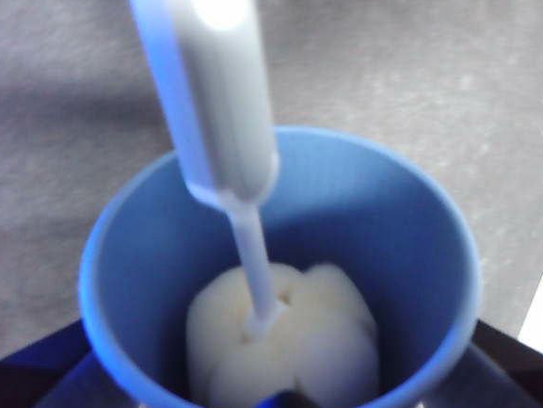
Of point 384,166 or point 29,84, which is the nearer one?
point 384,166

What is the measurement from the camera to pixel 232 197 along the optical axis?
3.21 inches

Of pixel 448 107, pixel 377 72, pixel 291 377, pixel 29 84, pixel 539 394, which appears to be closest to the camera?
pixel 539 394

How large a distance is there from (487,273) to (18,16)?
511 mm

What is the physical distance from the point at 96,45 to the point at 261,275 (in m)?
0.100

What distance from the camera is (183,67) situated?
0.067 meters

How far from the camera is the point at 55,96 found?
0.463 ft

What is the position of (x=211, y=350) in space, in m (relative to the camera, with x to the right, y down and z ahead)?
(-0.014, 0.034, 0.098)

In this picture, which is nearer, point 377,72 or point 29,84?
point 29,84

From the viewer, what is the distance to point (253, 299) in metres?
0.102

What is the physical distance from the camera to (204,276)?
0.398 ft

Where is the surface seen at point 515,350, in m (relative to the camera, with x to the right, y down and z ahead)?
(0.044, 0.026, 0.076)

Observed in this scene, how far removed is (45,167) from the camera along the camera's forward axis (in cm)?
14.7

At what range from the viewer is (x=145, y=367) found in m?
0.089

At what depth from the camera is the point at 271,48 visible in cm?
19.0

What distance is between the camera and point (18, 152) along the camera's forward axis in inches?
5.50

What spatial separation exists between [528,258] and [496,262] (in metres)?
0.124

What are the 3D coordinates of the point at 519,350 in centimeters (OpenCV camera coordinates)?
(4.4, 2.6, 7.6)

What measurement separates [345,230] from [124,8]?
10.6cm

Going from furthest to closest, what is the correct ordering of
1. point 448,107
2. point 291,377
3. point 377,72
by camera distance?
point 448,107 → point 377,72 → point 291,377

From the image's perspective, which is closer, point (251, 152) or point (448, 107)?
point (251, 152)

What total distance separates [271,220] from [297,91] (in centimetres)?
10.6
